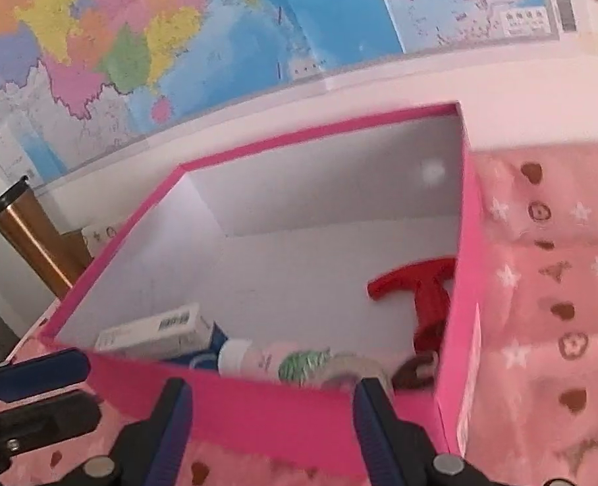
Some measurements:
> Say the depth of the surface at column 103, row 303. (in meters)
Around 0.320 m
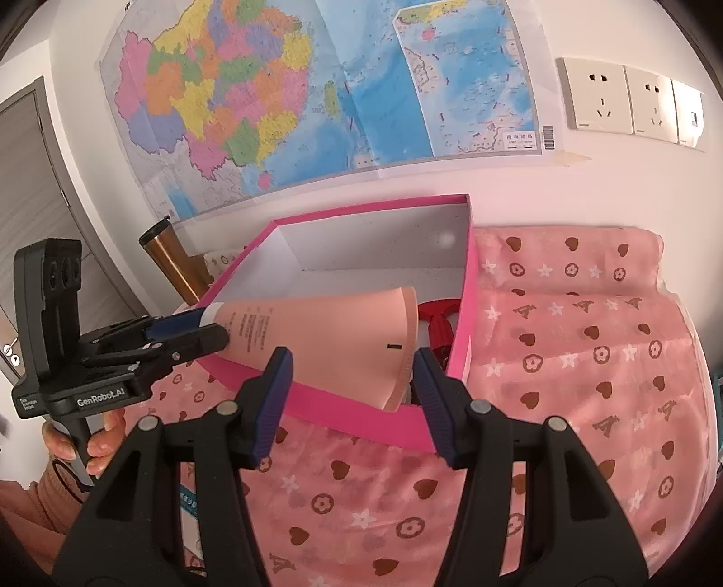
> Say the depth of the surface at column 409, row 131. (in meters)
Around 0.283 m
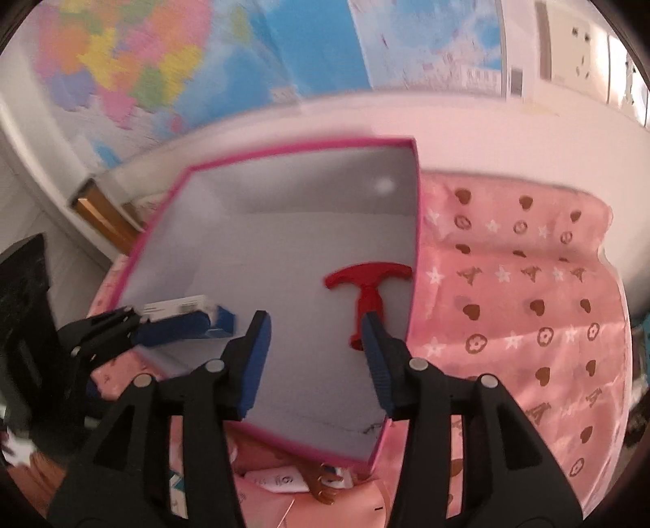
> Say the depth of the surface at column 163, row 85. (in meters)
Around 0.231 m
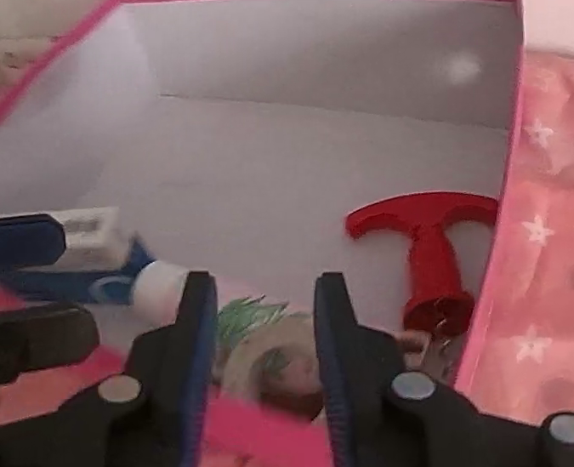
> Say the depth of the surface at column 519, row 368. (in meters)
Around 0.225 m
